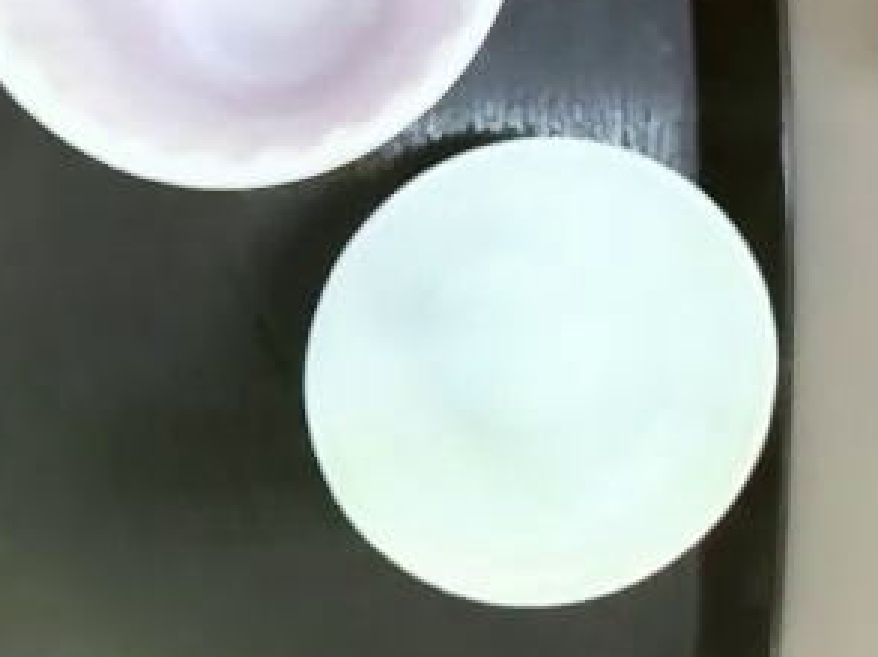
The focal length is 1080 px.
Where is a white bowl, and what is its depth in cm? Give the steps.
Pixel: (545, 371)
Edge pixels: (542, 141), (542, 604)
Apparent size = 604 − 141 = 463 px
True size ≈ 12.5 cm
Distance = focal length × true size / apparent size = 1080 × 12.5 / 463 = 29.2 cm
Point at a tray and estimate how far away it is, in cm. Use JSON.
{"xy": [73, 536], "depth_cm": 29.4}
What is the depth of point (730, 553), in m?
0.324
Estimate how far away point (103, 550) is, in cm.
29.6
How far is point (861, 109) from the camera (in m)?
0.300
